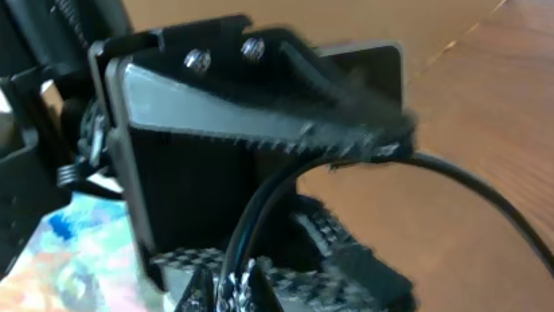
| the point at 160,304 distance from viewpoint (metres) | 0.991 |
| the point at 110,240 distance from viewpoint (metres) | 0.889 |
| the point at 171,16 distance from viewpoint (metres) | 0.739 |
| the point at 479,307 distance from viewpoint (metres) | 0.538 |
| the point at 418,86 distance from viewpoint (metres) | 0.883 |
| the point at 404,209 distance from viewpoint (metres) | 0.703 |
